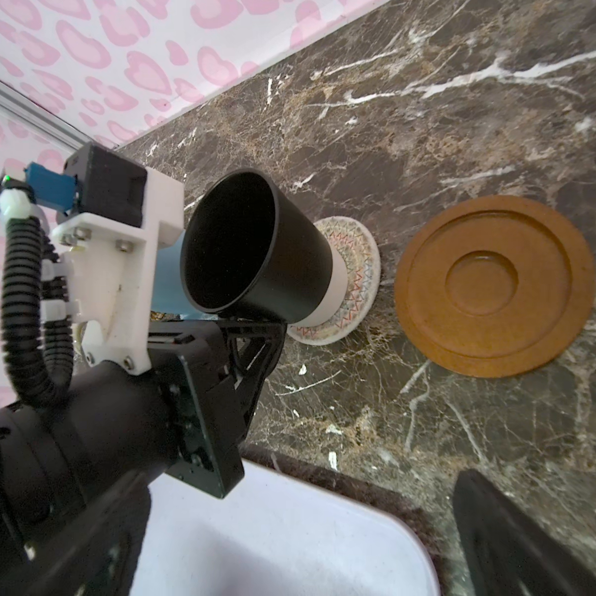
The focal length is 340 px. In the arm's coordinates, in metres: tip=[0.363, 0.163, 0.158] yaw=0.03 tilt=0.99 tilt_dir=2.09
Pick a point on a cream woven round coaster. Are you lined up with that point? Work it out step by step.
Cream woven round coaster: pixel (359, 268)
Spot straight below the gripper: (436, 457)
Error right in the picture ≈ -0.037 m
Error up in the picture ≈ 0.127 m
Picture right, in the arm's axes = (cos(yaw), sin(yaw)) = (cos(0.03), sin(0.03)) = (1.000, 0.030)
Picture up, in the arm's axes = (-sin(yaw), cos(yaw)) = (-0.030, 1.000)
Move = error right * picture right + error up * picture up = -0.037 * (1.000, 0.030) + 0.127 * (-0.030, 1.000) = (-0.041, 0.126) m
Target = tip + move = (0.363, 0.163) + (-0.041, 0.126) = (0.322, 0.289) m
Length of the move = sqrt((-0.041)^2 + 0.126^2) = 0.133 m
Lined up (within 0.02 m)? 0.133 >= 0.02, so no
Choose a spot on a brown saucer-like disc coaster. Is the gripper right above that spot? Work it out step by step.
Brown saucer-like disc coaster: pixel (495, 283)
Spot straight below the gripper: (436, 457)
Error right in the picture ≈ 0.052 m
Error up in the picture ≈ 0.093 m
Picture right, in the arm's axes = (cos(yaw), sin(yaw)) = (cos(0.03), sin(0.03)) = (1.000, 0.030)
Picture up, in the arm's axes = (-sin(yaw), cos(yaw)) = (-0.030, 1.000)
Move = error right * picture right + error up * picture up = 0.052 * (1.000, 0.030) + 0.093 * (-0.030, 1.000) = (0.049, 0.095) m
Target = tip + move = (0.363, 0.163) + (0.049, 0.095) = (0.412, 0.258) m
Length of the move = sqrt(0.049^2 + 0.095^2) = 0.107 m
Lined up (within 0.02 m)? 0.107 >= 0.02, so no
